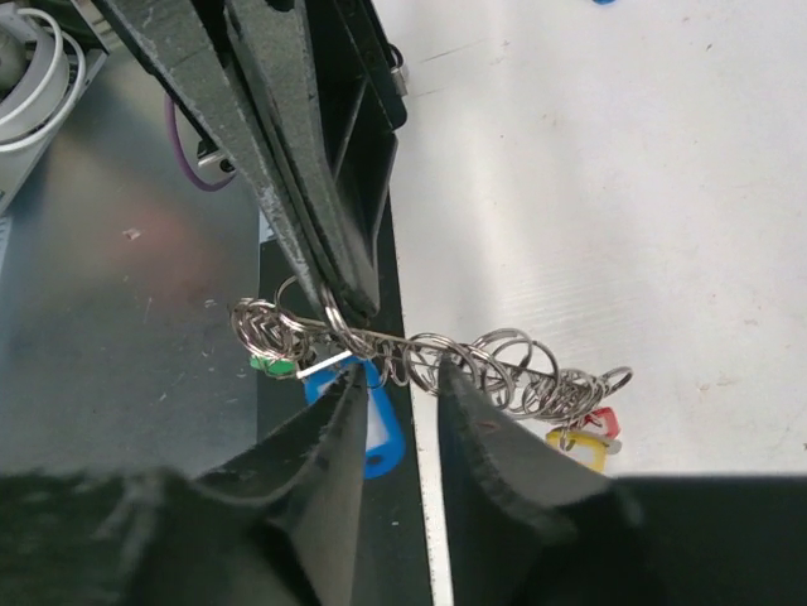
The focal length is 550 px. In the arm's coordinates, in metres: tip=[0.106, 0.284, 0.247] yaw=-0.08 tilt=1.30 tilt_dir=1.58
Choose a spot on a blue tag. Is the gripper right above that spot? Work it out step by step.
Blue tag: at (392, 447)
Where the gripper would land: (519, 468)
Gap right in the picture ≈ -0.006 m
Gap up in the picture ≈ -0.019 m (measured parallel to the ground, though from here the point appears above the landing spot)
Picture right, in the arm's axes = (cos(yaw), sin(yaw)) = (cos(-0.08), sin(-0.08)) = (0.997, -0.080)
Picture up, in the arm's axes = (-sin(yaw), cos(yaw)) = (0.080, 0.997)
Move = gap right × picture right + gap up × picture up = -0.006 × (0.997, -0.080) + (-0.019) × (0.080, 0.997) = (-0.008, -0.018) m
New position = tip + move = (0.106, 0.284) + (-0.008, -0.018) = (0.098, 0.266) m
Length of the move = √((-0.008)² + (-0.018)²) = 0.01970 m
Lined up (within 0.02 m)? 0.01970 < 0.02, so yes
